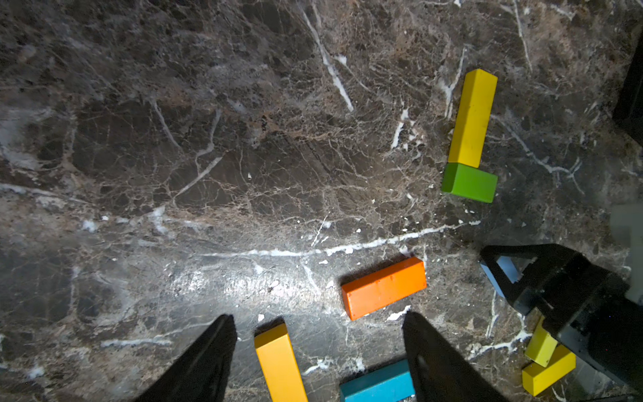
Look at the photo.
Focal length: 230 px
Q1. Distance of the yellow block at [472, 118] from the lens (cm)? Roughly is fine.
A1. 23 cm.

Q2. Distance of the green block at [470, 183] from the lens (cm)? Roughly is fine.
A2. 24 cm.

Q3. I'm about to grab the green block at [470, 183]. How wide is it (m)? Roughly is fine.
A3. 0.03 m.

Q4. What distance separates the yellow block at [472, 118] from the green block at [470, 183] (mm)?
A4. 62 mm.

